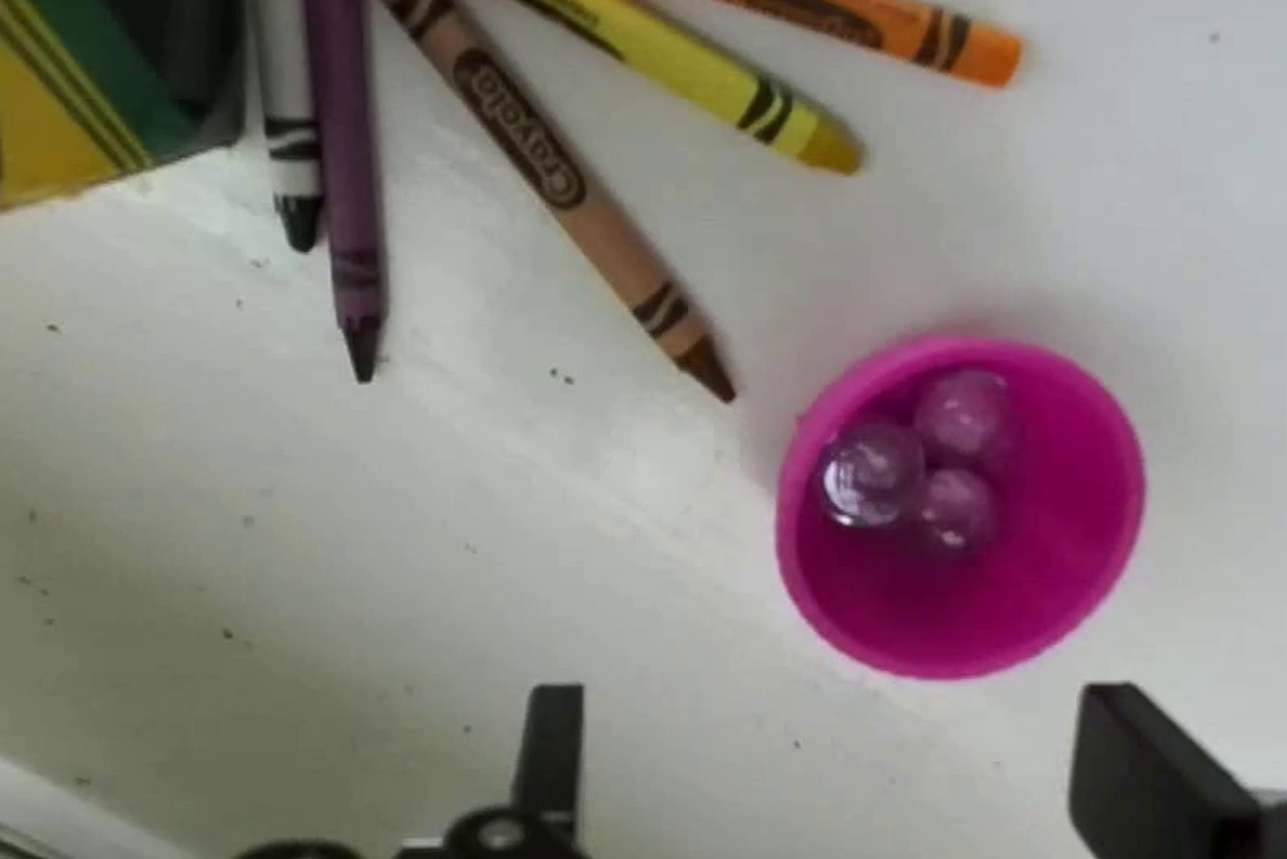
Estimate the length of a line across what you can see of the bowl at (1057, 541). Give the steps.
Real size ≈ 5.6 cm
Edges: (949, 679), (971, 337)
Apparent size = sqrt((971 - 949)^2 + (679 - 337)^2) = 343 px
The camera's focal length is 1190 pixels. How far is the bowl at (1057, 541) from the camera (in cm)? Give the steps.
Depth = focal length * real size / apparent size = 1190 * 5.6 / 343 = 19.4 cm
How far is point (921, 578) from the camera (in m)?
0.212
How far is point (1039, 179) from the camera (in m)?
0.201
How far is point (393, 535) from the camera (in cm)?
23.2
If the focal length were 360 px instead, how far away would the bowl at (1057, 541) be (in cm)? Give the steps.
Depth = focal length * real size / apparent size = 360 * 5.6 / 343 = 5.9 cm
